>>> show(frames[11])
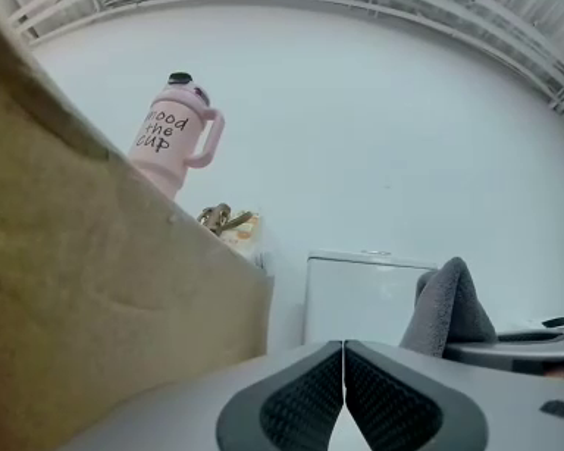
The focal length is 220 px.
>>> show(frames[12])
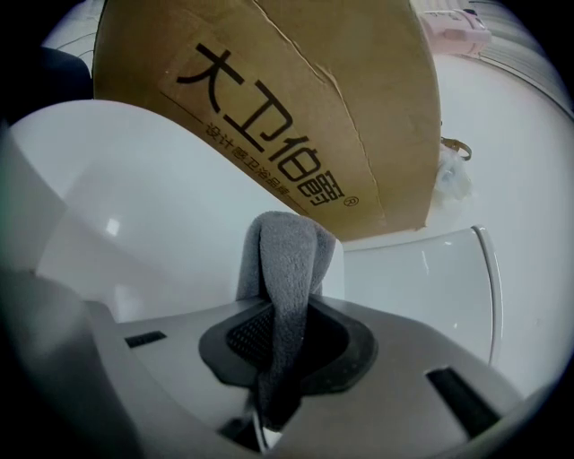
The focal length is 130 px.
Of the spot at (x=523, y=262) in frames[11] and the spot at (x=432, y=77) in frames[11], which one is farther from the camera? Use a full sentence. Of the spot at (x=432, y=77) in frames[11] and the spot at (x=523, y=262) in frames[11], the camera is farther from the spot at (x=432, y=77) in frames[11].
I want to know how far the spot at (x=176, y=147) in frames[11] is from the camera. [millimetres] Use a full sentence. From where the picture was taken, the spot at (x=176, y=147) in frames[11] is about 307 mm away.
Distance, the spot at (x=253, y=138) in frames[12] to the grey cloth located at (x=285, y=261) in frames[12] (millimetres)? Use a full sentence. Going straight from the spot at (x=253, y=138) in frames[12] to the grey cloth located at (x=285, y=261) in frames[12] covers 189 mm.
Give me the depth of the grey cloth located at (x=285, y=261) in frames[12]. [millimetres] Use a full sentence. Relative to the camera, the grey cloth located at (x=285, y=261) in frames[12] sits at a depth of 96 mm.
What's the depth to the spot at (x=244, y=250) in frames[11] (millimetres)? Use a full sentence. Measured from the camera, the spot at (x=244, y=250) in frames[11] is 497 mm away.
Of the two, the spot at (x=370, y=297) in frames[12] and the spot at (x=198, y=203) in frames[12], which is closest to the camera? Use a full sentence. Between the spot at (x=198, y=203) in frames[12] and the spot at (x=370, y=297) in frames[12], the nearer to the camera turns out to be the spot at (x=198, y=203) in frames[12].
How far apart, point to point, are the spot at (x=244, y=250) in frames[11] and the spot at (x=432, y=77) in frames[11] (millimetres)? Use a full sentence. Measured point to point, the spot at (x=244, y=250) in frames[11] and the spot at (x=432, y=77) in frames[11] are 1516 mm apart.
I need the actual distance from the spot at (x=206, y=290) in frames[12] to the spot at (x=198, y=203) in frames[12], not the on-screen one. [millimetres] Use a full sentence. Taking depth into account, the spot at (x=206, y=290) in frames[12] and the spot at (x=198, y=203) in frames[12] are 61 mm apart.
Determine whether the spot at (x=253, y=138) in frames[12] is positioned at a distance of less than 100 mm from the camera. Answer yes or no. No
